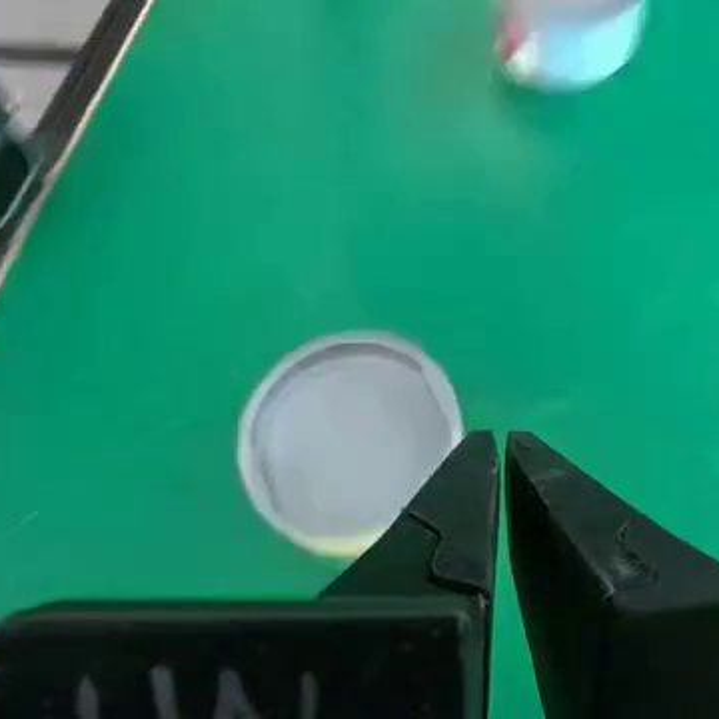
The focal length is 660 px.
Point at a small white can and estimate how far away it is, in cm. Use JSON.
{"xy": [566, 38], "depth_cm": 26.5}
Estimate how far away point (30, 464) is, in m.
0.22
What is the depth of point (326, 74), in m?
0.30
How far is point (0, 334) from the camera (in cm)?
24.6
